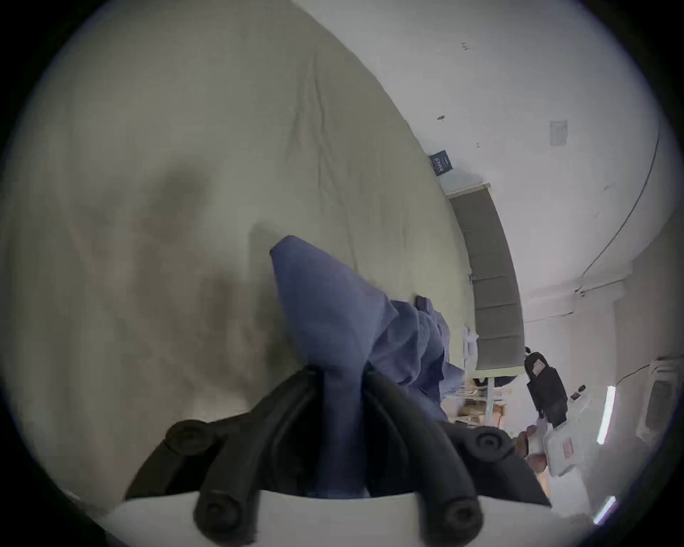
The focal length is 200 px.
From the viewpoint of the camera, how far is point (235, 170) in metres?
0.101

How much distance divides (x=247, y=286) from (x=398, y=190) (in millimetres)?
313

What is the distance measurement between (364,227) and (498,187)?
156.8cm

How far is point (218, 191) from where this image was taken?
9.2 cm

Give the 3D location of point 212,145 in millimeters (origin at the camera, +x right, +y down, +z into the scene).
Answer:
(-78, -77, 87)

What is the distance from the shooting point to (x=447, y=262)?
57.6 centimetres

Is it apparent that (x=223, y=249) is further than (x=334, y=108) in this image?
No

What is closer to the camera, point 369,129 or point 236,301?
point 236,301

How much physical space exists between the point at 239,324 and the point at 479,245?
1263mm

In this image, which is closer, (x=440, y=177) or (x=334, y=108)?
(x=334, y=108)

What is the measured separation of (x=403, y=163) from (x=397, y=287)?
0.323m

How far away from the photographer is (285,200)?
13.0 cm

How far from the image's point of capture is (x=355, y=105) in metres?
0.268

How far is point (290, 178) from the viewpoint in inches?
5.34

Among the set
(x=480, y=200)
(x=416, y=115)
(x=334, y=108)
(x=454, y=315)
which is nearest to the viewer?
(x=334, y=108)

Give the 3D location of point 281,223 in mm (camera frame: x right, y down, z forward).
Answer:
(-40, -33, 125)

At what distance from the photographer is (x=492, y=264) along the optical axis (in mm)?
922

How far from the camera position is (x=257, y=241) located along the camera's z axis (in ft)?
0.359

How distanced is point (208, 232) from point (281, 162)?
0.078 meters

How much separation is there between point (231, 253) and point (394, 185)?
0.998 ft

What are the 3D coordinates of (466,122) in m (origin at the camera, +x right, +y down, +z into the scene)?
(0.668, -0.819, 0.744)

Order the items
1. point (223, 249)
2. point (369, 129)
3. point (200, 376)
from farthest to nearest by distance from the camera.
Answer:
point (369, 129), point (223, 249), point (200, 376)

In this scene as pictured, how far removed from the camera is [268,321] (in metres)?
0.108
